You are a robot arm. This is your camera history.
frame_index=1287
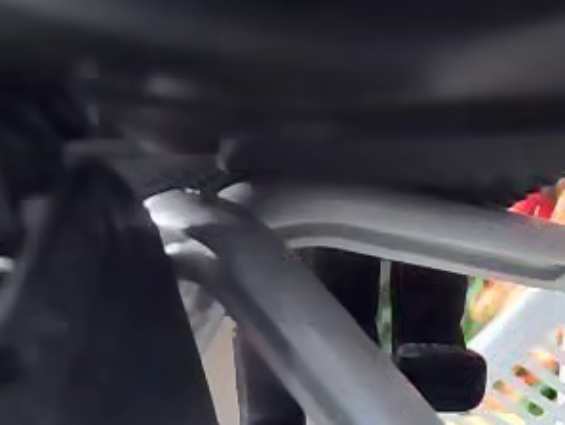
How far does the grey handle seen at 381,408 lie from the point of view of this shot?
roughly 70 mm
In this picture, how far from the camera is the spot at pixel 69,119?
roughly 56 mm
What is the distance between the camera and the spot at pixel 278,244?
roughly 78 mm
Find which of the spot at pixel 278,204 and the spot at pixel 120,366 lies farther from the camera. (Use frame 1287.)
the spot at pixel 278,204
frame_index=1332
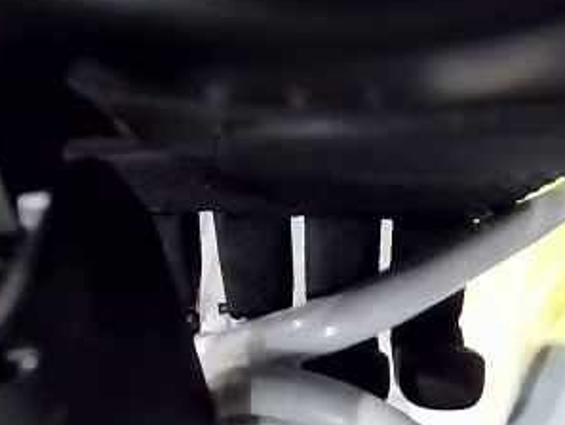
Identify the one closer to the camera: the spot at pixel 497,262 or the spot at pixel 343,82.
the spot at pixel 343,82
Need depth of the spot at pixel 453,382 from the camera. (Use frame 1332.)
roughly 115 mm
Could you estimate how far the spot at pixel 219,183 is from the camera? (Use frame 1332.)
roughly 70 mm
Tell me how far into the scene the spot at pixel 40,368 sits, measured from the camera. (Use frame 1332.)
roughly 46 mm
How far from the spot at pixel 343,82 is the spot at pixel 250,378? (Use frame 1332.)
roughly 52 mm
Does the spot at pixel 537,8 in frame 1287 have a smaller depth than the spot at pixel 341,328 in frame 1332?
yes
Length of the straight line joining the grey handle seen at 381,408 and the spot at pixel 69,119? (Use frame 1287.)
roughly 47 mm
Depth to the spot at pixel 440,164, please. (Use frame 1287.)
roughly 66 mm
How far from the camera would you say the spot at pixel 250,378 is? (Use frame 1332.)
roughly 88 mm
